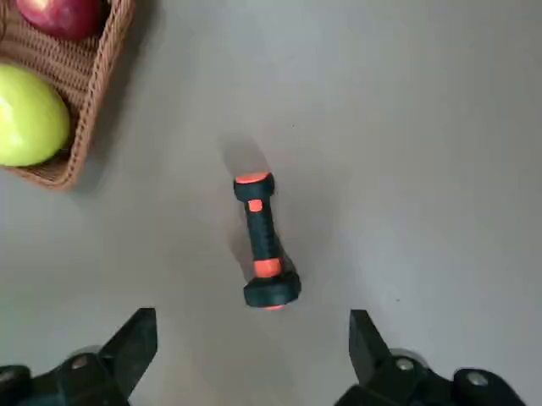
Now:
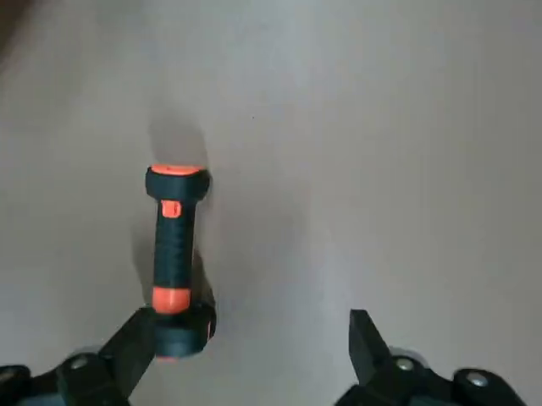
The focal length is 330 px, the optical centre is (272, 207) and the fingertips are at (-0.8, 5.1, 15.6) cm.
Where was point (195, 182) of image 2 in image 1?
[267, 184]
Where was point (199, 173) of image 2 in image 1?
[267, 177]
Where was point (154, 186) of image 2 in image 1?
[241, 193]
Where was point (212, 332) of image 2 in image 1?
[300, 288]
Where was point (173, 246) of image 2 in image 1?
[262, 231]
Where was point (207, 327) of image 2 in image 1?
[297, 283]
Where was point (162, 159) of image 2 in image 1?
[235, 172]
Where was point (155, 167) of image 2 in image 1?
[239, 179]
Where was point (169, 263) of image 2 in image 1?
[262, 243]
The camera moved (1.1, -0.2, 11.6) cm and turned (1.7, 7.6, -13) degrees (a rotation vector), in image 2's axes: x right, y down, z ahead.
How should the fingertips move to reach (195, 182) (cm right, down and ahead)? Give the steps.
Match in image 1: (267, 184)
Lens distortion: small
Corrected for the turn = (267, 184) rotated by (-1.7, -7.6, 13) degrees = (228, 188)
Shift in x = 228 − 195 = 33 px
Pixels from centre = 228 − 272 = -44 px
Depth = (focal length × move right − pixels from centre × move ahead) / shift = (330 × 1.1 − (-44) × 11.6) / 33 = (363 − (-510.4)) / 33 = 873.4 / 33 = 26.5 cm
Right of the camera = (x − centre x) × depth / focal length = (195 − 272) × 26.5 / 330 = -6.2 cm
Down from the camera = (y − centre y) × depth / focal length = (182 − 207) × 26.5 / 330 = -2.0 cm
Offset = (right, down, depth) − fingertips = (-6.2, -2.0, 26.5) − (-0.8, 5.1, 15.6) = (-5.4, -7.1, 10.9) cm
Is that point where the fingertips would close? no
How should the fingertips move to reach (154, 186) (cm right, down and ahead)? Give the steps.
Match in image 1: (241, 193)
Lens distortion: small
Corrected for the turn = (241, 193) rotated by (-1.7, -7.6, 13) degrees = (199, 191)
Shift in x = 199 − 154 = 45 px
Pixels from centre = 199 − 272 = -73 px
Depth = (focal length × move right − pixels from centre × move ahead) / shift = (330 × 1.1 − (-73) × 11.6) / 45 = (363 − (-846.8)) / 45 = 1209.8 / 45 = 26.9 cm
Right of the camera = (x − centre x) × depth / focal length = (154 − 272) × 26.9 / 330 = -9.6 cm
Down from the camera = (y − centre y) × depth / focal length = (186 − 207) × 26.9 / 330 = -1.7 cm
Offset = (right, down, depth) − fingertips = (-9.6, -1.7, 26.9) − (-0.8, 5.1, 15.6) = (-8.8, -6.8, 11.3) cm
Is that point where the fingertips would close? no
